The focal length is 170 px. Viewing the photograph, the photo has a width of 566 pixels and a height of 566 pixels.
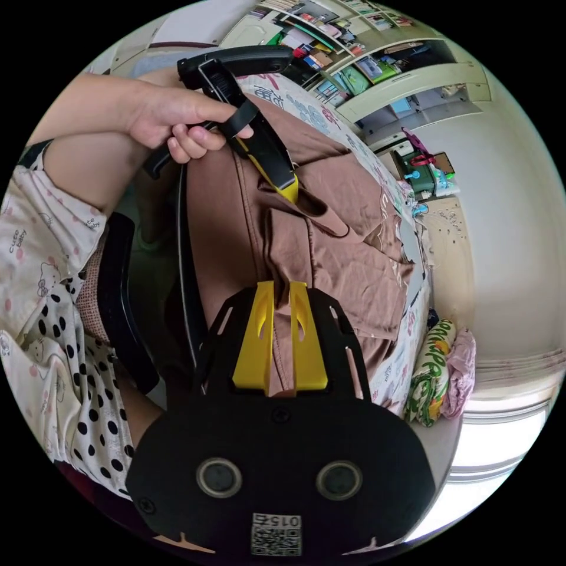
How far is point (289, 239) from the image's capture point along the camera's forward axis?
21.0 cm

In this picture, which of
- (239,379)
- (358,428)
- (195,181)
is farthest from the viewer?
(195,181)

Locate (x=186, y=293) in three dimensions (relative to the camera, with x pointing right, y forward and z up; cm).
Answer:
(-9.4, 15.3, -0.5)

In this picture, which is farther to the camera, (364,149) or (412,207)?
(412,207)

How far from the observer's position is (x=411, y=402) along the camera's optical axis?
1.049 metres

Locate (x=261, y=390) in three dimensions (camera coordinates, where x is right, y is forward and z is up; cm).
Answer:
(-0.8, 6.0, -4.0)

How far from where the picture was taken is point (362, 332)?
32.7cm

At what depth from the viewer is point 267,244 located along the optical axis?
0.639 feet

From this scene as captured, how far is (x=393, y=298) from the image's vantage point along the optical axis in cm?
46.9

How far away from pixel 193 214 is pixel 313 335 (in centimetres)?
16.2

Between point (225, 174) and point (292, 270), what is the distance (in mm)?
146

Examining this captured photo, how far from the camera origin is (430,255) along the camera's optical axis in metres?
1.659

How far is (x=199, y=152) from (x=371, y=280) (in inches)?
16.34

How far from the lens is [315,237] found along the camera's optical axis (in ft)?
0.813

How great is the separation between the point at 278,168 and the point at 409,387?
179.5 cm

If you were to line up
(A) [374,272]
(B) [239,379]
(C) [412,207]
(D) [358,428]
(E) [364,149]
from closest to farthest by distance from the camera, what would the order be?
(D) [358,428] < (B) [239,379] < (A) [374,272] < (E) [364,149] < (C) [412,207]

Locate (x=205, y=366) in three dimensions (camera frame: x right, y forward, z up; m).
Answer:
(-0.033, 0.065, -0.034)

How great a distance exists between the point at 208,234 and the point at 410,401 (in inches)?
75.69

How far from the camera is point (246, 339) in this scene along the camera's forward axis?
0.256 ft

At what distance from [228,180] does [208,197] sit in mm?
35

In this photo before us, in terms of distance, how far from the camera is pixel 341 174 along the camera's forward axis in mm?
333

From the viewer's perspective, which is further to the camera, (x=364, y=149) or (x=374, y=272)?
(x=364, y=149)

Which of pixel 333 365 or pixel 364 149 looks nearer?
pixel 333 365
